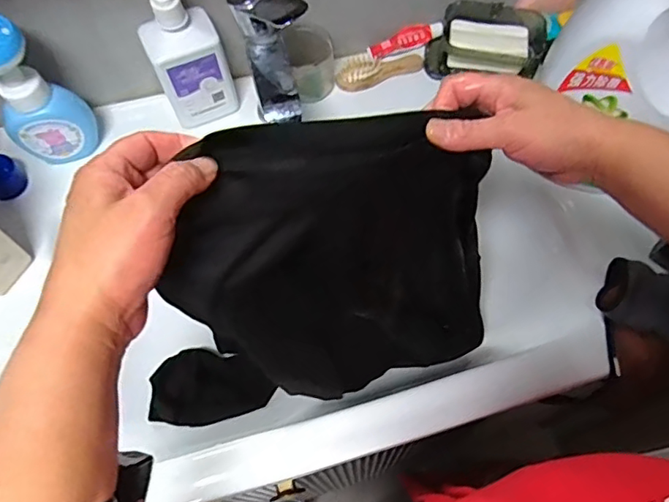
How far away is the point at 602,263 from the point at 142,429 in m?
0.563

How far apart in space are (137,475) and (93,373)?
9.1cm

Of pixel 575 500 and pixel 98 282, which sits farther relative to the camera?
pixel 98 282

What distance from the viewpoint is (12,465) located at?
23.9cm

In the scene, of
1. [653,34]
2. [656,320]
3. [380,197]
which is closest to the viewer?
[380,197]

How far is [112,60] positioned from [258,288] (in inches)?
18.73

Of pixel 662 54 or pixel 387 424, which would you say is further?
pixel 387 424

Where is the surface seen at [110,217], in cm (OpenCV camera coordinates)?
(-11.0, -1.6, 27.6)

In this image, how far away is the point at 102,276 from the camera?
26.8 centimetres

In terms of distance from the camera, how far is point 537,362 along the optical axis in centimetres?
58.0

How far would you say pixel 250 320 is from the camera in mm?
388

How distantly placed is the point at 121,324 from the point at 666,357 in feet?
1.800

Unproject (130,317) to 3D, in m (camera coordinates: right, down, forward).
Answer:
(-0.106, 0.036, 0.290)

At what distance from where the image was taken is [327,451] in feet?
1.853

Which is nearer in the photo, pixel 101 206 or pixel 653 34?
pixel 101 206

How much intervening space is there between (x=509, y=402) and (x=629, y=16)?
40.0 cm

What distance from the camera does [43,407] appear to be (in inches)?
9.83

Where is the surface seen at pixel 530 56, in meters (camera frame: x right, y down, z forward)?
(0.264, -0.259, 0.712)

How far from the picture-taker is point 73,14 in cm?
66.4

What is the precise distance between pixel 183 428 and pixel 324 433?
0.581 ft

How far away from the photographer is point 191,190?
0.300 metres

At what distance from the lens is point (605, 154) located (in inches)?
13.24

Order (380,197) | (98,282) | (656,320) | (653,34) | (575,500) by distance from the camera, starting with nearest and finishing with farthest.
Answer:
1. (575,500)
2. (98,282)
3. (380,197)
4. (653,34)
5. (656,320)
